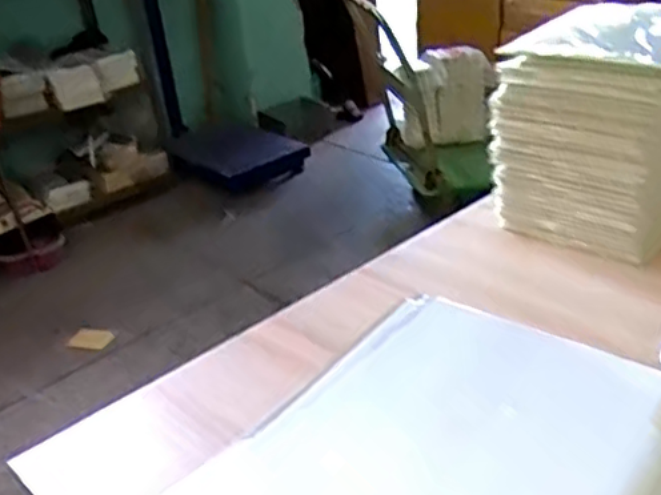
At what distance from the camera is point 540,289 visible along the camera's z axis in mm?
974

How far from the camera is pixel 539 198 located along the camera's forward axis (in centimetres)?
100.8

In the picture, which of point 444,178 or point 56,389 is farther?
point 444,178

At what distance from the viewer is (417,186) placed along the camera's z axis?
8.956ft

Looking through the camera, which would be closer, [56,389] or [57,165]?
[56,389]

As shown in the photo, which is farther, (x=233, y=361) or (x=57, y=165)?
(x=57, y=165)

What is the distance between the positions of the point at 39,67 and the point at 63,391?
1.046 m

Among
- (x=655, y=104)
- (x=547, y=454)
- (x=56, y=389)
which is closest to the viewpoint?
(x=547, y=454)

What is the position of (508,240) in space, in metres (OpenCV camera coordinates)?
(0.246, -0.010, 1.041)

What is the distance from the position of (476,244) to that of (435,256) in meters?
0.063

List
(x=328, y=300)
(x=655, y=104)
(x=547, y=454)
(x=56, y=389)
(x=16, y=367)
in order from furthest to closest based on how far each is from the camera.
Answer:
(x=16, y=367) > (x=56, y=389) > (x=328, y=300) > (x=655, y=104) > (x=547, y=454)

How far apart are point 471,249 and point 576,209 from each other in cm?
14.8

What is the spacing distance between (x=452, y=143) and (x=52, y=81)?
52.53 inches

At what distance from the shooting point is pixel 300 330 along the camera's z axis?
94.9cm

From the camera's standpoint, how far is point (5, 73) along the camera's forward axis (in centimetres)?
243.3

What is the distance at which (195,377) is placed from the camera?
889mm

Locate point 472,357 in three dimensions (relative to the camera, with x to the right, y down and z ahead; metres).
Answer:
(0.100, 0.077, 0.530)

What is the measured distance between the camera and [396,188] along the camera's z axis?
276.1 centimetres

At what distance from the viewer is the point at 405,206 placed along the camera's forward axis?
8.846 feet

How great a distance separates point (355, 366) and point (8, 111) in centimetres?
233.9

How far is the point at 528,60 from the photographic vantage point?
913mm

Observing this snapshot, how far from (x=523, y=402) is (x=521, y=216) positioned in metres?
0.554

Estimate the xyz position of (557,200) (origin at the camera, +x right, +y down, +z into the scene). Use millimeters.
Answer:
(298, -62, 988)
